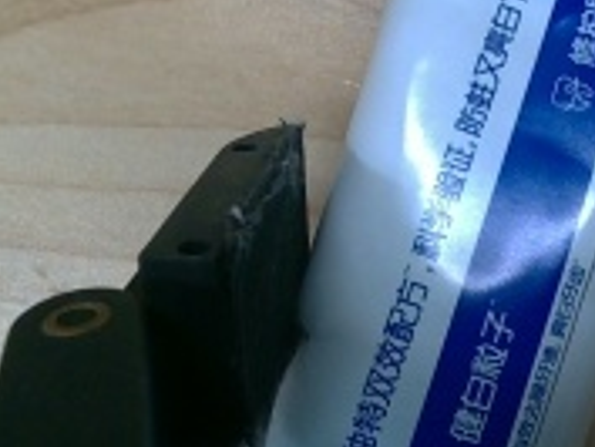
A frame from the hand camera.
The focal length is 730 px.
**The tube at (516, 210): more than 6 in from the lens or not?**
No.

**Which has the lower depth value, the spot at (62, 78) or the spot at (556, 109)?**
The spot at (556, 109).

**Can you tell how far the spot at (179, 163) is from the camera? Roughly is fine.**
5 in.

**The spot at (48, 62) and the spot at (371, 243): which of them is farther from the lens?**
The spot at (48, 62).

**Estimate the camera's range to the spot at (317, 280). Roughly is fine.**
3 in.

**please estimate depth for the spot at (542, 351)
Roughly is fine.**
3 in.

